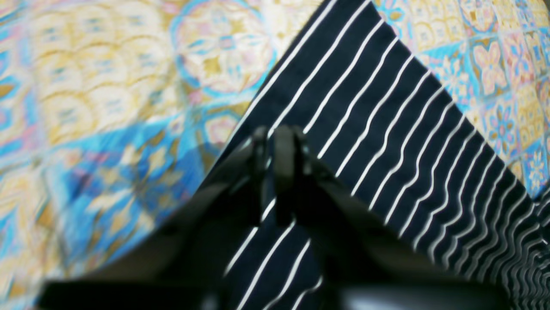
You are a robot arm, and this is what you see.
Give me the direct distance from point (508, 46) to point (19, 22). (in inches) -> approx. 22.1 inches
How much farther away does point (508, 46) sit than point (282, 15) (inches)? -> approx. 5.2 inches
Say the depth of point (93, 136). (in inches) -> approx. 6.4 inches
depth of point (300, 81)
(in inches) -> approx. 8.6 inches
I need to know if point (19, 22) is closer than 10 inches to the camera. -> yes
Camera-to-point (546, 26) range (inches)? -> approx. 15.6 inches
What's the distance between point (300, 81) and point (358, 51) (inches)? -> approx. 3.1 inches
